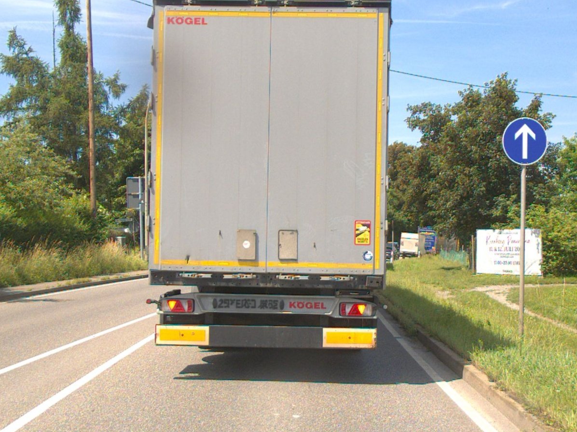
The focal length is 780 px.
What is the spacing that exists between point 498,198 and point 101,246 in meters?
17.4

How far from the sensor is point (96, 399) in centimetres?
735

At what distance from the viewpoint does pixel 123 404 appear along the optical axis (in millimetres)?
7133

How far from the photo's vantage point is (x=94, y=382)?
822cm

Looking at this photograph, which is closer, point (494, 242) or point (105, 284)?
point (105, 284)

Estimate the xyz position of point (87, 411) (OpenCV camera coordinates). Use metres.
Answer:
(-1.77, 1.64, 6.85)

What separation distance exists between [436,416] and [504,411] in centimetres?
66

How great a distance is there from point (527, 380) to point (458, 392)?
856mm

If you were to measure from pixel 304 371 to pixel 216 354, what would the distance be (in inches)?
66.0

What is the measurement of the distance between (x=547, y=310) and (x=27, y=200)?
1704cm

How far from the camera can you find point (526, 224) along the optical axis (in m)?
31.5

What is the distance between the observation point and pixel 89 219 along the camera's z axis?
1319 inches

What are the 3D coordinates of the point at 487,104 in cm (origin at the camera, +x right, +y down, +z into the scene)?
(924, -493, 3622)

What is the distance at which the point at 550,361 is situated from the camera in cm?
788

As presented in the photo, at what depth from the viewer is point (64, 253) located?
2709 centimetres

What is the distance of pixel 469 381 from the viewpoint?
855 centimetres

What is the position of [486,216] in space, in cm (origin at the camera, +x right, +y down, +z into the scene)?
(922, 5, 3615)

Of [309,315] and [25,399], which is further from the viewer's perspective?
[309,315]

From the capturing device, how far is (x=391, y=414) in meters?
6.88

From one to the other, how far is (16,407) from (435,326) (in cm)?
674

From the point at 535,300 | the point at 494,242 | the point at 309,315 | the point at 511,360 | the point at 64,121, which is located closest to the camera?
the point at 511,360

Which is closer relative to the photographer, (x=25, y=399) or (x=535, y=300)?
(x=25, y=399)

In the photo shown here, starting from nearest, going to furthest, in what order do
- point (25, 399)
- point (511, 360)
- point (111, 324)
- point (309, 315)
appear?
point (25, 399) → point (511, 360) → point (309, 315) → point (111, 324)
